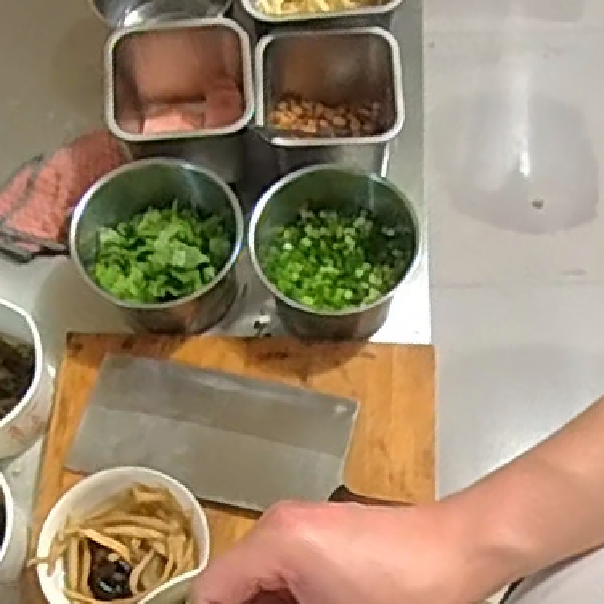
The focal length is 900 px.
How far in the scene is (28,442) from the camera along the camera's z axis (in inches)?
27.91

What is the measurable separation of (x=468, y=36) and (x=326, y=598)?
6.064 ft

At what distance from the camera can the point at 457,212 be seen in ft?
5.848

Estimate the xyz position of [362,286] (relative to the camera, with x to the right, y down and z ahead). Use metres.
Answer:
(0.051, -0.011, 0.759)

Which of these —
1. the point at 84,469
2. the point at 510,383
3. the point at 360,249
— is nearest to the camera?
the point at 84,469

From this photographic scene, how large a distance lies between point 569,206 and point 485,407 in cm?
51.2

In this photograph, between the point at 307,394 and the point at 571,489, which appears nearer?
the point at 571,489

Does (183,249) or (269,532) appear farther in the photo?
(183,249)

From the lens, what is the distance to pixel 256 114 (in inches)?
29.39

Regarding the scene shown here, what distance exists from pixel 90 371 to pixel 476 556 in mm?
424

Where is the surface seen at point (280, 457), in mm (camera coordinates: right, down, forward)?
(-16, 118, 678)

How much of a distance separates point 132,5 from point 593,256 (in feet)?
3.819

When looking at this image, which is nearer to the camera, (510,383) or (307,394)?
(307,394)

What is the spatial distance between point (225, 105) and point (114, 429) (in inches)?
12.17

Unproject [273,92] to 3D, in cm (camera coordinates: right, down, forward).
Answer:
(-2.4, -18.8, 84.9)

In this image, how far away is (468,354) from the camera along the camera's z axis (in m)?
1.643

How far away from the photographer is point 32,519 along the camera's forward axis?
690 mm

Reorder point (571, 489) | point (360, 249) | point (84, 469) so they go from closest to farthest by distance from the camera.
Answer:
point (571, 489) < point (84, 469) < point (360, 249)

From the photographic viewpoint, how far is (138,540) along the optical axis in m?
0.639

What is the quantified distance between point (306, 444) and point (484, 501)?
0.289 metres

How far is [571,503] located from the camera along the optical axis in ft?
1.277

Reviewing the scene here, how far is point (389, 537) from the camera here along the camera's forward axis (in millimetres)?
396

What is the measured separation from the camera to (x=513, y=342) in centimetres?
167.1
